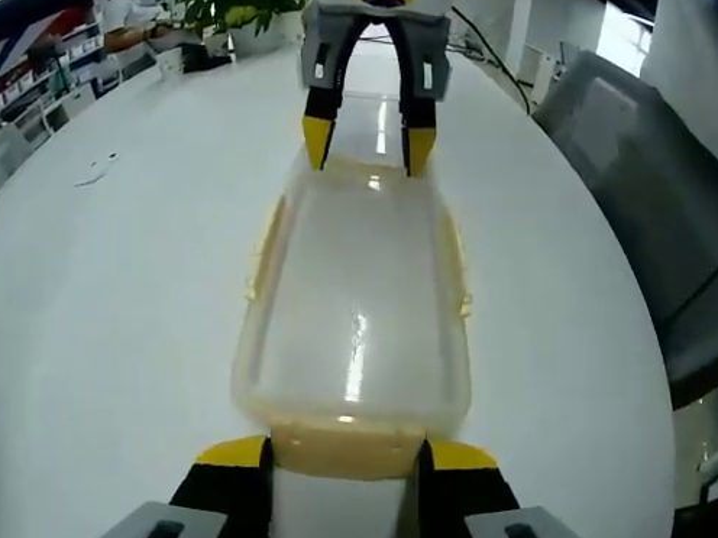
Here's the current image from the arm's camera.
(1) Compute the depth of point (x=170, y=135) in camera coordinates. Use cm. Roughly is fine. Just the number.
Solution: 31
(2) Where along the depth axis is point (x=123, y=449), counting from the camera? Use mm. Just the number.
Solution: 101
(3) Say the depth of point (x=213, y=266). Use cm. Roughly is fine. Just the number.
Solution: 18
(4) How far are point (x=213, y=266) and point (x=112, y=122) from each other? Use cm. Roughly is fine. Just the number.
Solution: 54
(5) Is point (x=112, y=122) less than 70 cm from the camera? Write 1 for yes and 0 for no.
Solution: 1
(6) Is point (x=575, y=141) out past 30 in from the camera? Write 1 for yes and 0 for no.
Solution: 0
